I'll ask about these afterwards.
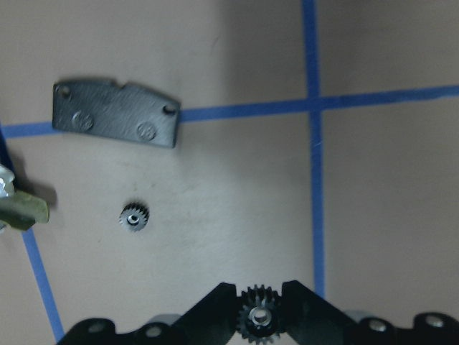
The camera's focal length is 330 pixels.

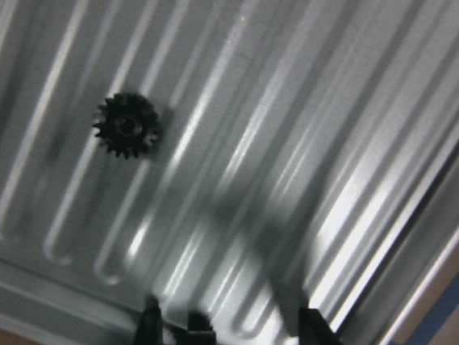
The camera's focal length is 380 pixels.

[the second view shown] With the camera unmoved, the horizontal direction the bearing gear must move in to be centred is right.
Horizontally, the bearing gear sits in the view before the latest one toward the left.
